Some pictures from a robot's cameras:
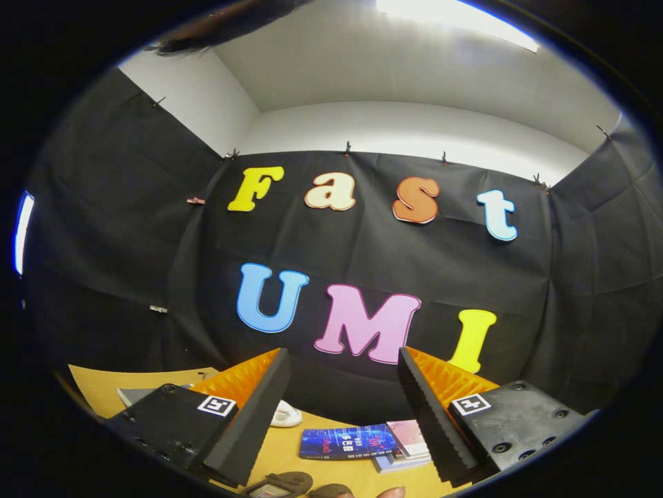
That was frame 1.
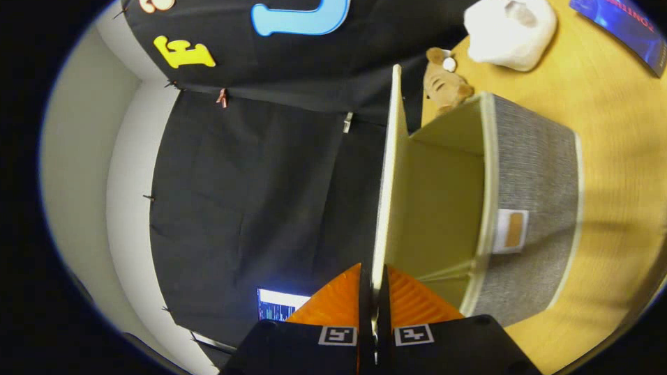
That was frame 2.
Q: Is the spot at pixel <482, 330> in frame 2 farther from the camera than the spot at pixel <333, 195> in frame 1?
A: No.
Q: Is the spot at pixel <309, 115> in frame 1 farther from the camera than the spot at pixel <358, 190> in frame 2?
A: Yes.
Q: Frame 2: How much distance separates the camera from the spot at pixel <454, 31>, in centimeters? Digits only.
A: 42.5
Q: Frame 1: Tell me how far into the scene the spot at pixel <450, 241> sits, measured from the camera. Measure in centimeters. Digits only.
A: 85.7
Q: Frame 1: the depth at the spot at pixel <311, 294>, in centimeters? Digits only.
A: 90.5
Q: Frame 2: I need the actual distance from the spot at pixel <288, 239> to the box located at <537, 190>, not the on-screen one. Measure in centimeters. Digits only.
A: 104.8
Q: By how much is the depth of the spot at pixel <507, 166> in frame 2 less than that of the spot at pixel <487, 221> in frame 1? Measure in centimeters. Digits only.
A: 70.0
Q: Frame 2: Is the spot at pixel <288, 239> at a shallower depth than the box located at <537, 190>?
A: No.
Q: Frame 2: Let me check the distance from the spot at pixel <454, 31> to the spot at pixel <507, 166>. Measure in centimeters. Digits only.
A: 59.5
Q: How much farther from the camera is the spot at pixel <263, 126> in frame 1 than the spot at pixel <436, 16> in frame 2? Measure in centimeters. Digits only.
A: 155.6
